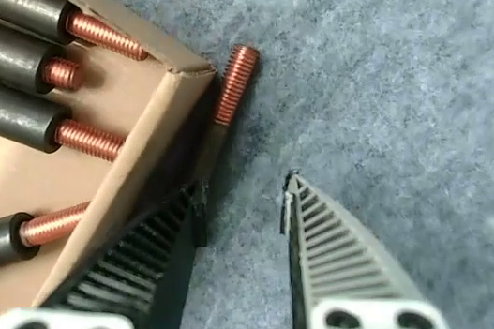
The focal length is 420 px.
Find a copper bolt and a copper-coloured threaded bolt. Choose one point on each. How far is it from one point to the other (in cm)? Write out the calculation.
Copper bolt: at (48, 228), depth ≈ 15.3 cm
Copper-coloured threaded bolt: at (244, 59), depth ≈ 14.1 cm
Offset across the image ≈ 9.1 cm
Depth offset = 15.3 - 14.1 = 1.2 cm
Straight-line distance = sqrt(offset across the image^2 + depth offset^2) = sqrt(9.1^2 + 1.2^2) = 9.2 cm
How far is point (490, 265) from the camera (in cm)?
14.6
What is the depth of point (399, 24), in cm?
13.8
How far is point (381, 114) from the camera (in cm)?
14.3
